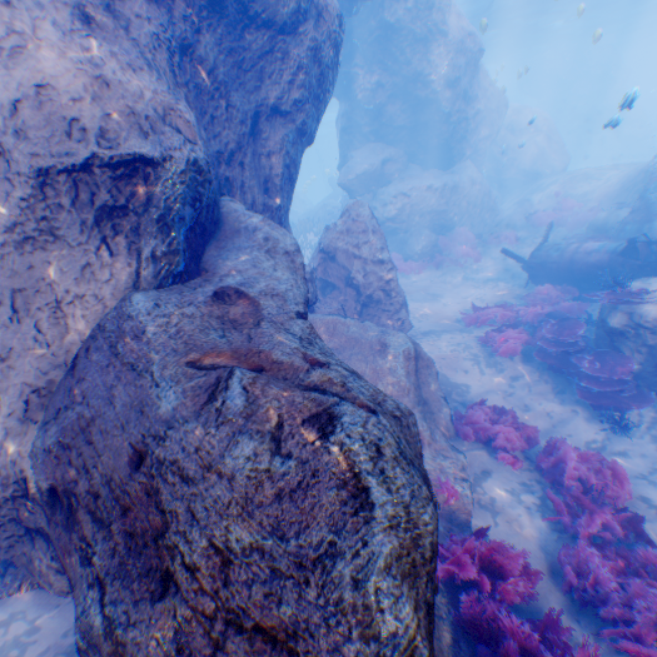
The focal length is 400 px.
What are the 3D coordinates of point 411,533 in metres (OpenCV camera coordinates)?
(0.46, 1.14, 2.21)

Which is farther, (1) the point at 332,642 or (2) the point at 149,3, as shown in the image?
(2) the point at 149,3

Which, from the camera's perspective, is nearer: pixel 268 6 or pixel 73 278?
pixel 73 278

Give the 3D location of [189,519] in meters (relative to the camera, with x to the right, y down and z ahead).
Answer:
(-0.89, 1.22, 2.51)

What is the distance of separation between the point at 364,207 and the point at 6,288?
9068mm

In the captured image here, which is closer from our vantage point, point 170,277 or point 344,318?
point 170,277

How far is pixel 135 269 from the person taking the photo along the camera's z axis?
4.49 m

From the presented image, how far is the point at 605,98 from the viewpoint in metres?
45.7

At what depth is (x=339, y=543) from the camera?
2.20 metres

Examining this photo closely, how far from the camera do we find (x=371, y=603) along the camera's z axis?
6.63 ft

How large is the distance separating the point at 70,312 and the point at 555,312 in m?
11.9

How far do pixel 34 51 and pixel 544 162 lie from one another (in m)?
29.5

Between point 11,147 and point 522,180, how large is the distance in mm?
29752

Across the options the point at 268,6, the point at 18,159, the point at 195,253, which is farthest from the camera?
the point at 268,6

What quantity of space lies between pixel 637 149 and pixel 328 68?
49.9m

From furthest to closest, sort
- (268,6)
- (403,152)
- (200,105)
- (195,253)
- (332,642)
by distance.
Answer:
(403,152) > (268,6) > (200,105) > (195,253) > (332,642)

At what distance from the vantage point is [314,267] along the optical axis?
1157cm

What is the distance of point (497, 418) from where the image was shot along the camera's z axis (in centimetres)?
844

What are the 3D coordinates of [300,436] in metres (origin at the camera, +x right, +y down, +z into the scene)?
(-0.19, 0.72, 2.66)

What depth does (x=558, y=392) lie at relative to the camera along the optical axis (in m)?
9.59

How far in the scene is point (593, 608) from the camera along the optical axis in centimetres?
479

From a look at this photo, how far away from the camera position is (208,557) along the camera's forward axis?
238 centimetres

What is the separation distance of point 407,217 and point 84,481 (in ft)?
59.0
